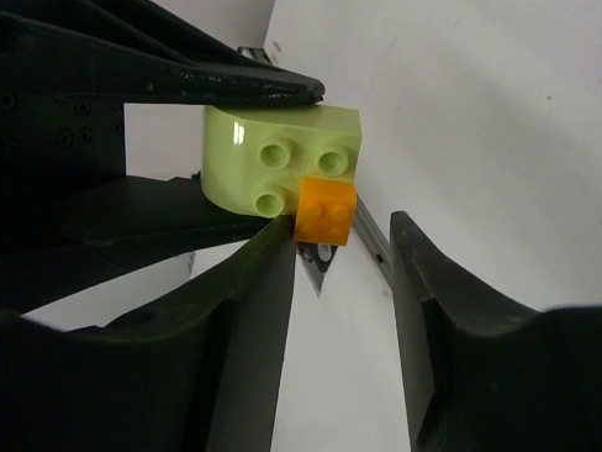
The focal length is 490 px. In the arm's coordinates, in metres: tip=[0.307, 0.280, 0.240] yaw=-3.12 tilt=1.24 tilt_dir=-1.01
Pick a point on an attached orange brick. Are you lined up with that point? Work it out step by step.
Attached orange brick: at (327, 209)
Spot straight below the gripper: (343, 222)
Offset right in the picture ~ 0.007 m (measured in the arm's xy plane; from this camera angle, the point appears left of the landing spot)
Offset up in the picture ~ 0.004 m
Picture right, in the arm's axes = (cos(yaw), sin(yaw)) = (cos(-3.12), sin(-3.12)) = (-1.000, -0.022)
Picture up, in the arm's axes = (-sin(yaw), cos(yaw)) = (0.022, -1.000)
Move = offset right * picture right + offset up * picture up = 0.007 * (-1.000, -0.022) + 0.004 * (0.022, -1.000) = (-0.007, -0.004) m
Target = tip + move = (0.307, 0.280) + (-0.007, -0.004) = (0.300, 0.276) m
Distance to move = sqrt((-0.007)**2 + (-0.004)**2) = 0.008 m
Lined up (within 0.02 m)? 0.008 < 0.02, so yes
